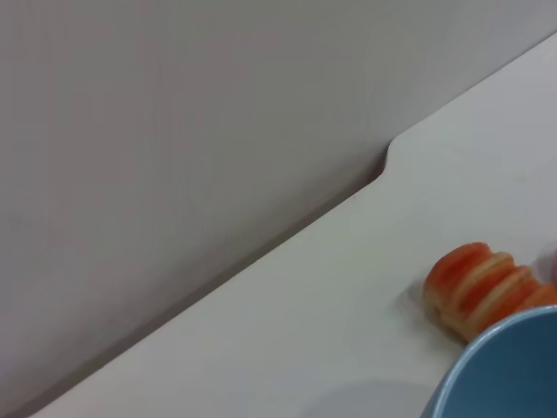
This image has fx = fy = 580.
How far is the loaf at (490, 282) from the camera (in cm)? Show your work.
Actual span ≈ 5.9 cm
Opposite edges: (431, 308), (528, 267)
Span in the image = sqrt((528 - 431)^2 + (308 - 267)^2) = 105 px
Depth = focal length * actual span / span in the image = 580 * 5.9 / 105 = 32.6 cm
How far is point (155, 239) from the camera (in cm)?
34.5
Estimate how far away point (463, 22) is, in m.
0.470
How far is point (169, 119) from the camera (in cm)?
29.8
